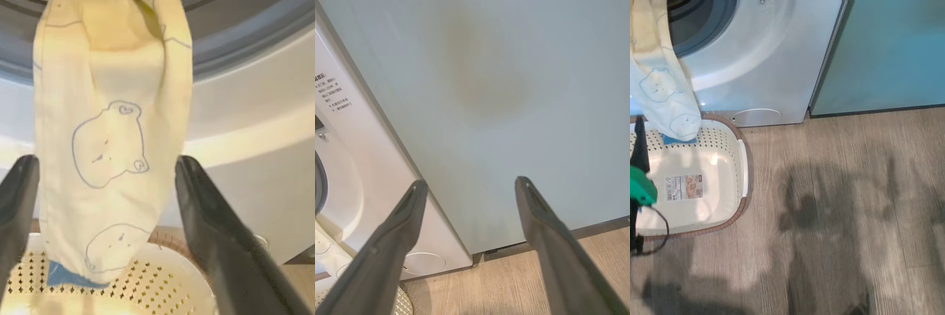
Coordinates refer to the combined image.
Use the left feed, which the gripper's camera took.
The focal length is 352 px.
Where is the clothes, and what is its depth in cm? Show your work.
Location: (110, 118)
Edge pixels: (33, 90), (193, 44)
Apparent size = √((193 - 33)² + (90 - 44)²) = 166 px
Physical size ≈ 10.2 cm
Distance from the camera = focal length · physical size / apparent size = 352 · 10.2 / 166 = 21.6 cm
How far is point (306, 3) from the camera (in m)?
0.191
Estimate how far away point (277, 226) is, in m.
0.362
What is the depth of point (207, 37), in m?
0.211
